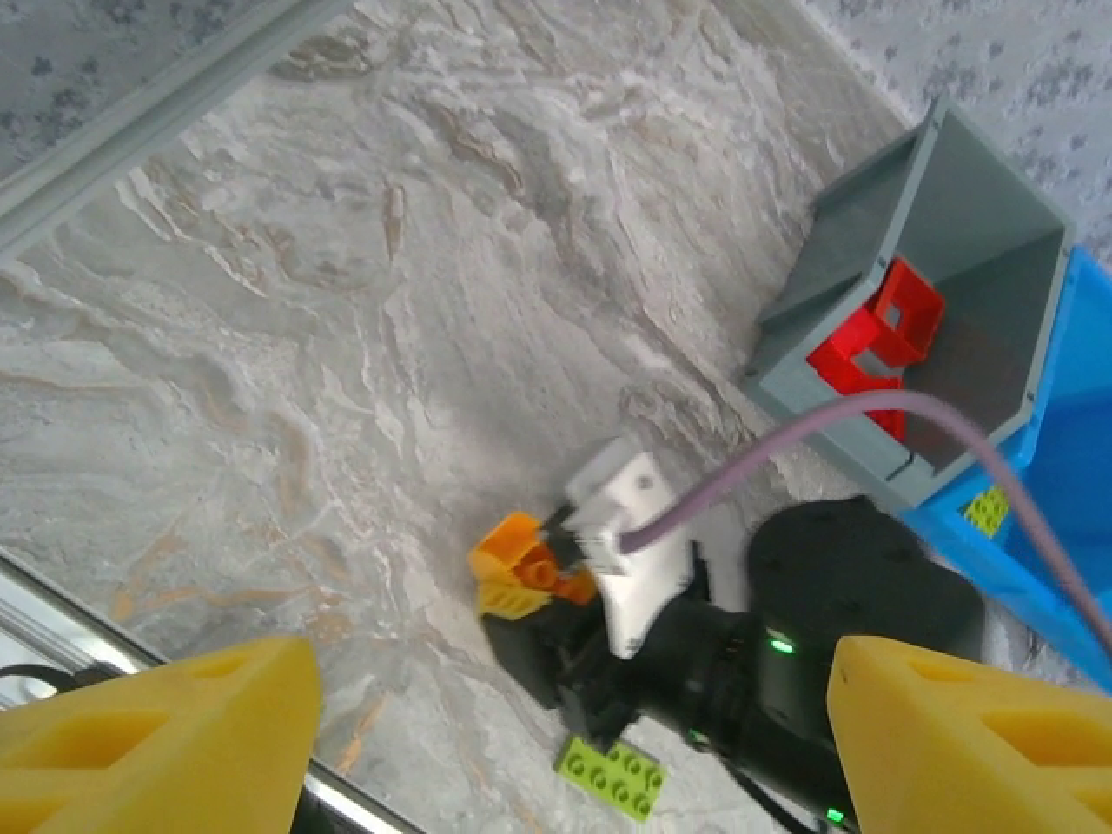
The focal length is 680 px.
If we cropped this photo down to only its left half, would the part of the grey bin at (940, 200) still be in it?
[A] no
[B] yes
[A] no
Drag the grey bin at (940, 200) horizontally toward the nearest side edge of the frame. Which of its sides is at the back, right or left?
[A] right
[B] left
[B] left
